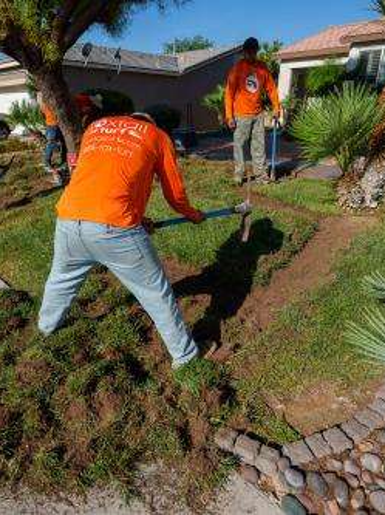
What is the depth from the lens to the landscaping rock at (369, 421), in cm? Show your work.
Opposite edges: (358, 411), (380, 427)
Physical span across the view ≈ 15.5 cm
Span in the image = √((380 − 358)² + (427 − 411)²) = 27 px
Focal length ≈ 430 px
Depth = focal length × physical span ÷ span in the image = 430 × 15.5 ÷ 27 = 246.9 cm
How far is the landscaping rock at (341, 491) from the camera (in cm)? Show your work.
Opposite edges: (337, 477), (344, 506)
Physical span across the view ≈ 14.5 cm
Span in the image = √((344 − 337)² + (506 − 477)²) = 30 px
Depth = focal length × physical span ÷ span in the image = 430 × 14.5 ÷ 30 = 207.8 cm
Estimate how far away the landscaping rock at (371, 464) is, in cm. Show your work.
Opposite edges: (359, 462), (382, 462)
Physical span across the view ≈ 11.3 cm
Span in the image = 382 − 359 = 23 px
Depth = focal length × physical span ÷ span in the image = 430 × 11.3 ÷ 23 = 211.3 cm
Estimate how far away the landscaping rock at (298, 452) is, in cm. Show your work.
Opposite edges: (290, 442), (303, 464)
Physical span across the view ≈ 12.8 cm
Span in the image = √((303 − 290)² + (464 − 442)²) = 26 px
Depth = focal length × physical span ÷ span in the image = 430 × 12.8 ÷ 26 = 211.7 cm
